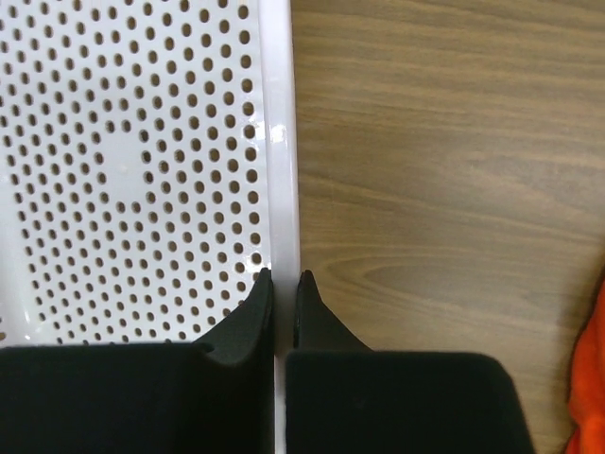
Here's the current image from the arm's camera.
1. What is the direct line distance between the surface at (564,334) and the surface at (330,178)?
~6.8 in
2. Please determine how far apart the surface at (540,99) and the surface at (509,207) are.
~2.4 in
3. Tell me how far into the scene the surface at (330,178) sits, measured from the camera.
~8.7 in
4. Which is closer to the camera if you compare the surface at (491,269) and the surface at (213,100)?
the surface at (213,100)
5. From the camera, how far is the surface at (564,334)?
~8.8 in
